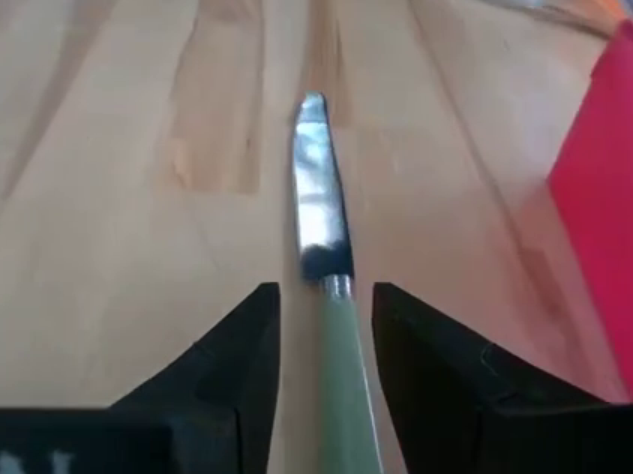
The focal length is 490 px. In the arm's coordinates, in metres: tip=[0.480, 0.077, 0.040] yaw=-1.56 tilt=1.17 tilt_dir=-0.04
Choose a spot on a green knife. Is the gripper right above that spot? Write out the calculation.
Green knife: at (330, 306)
Spot straight below the gripper: (312, 395)
Offset right in the picture ≈ 0.006 m
Offset up in the picture ≈ 0.028 m
Picture right, in the arm's axes = (cos(yaw), sin(yaw)) = (cos(-1.56), sin(-1.56)) = (0.011, -1.000)
Picture up, in the arm's axes = (-sin(yaw), cos(yaw)) = (1.000, 0.011)
Move = offset right * picture right + offset up * picture up = 0.006 * (0.011, -1.000) + 0.028 * (1.000, 0.011) = (0.028, -0.006) m
Goal = tip + move = (0.480, 0.077) + (0.028, -0.006) = (0.508, 0.071) m
Length of the move = sqrt(0.028^2 + (-0.006)^2) = 0.029 m
Lined up (within 0.02 m)? 0.029 >= 0.02, so no
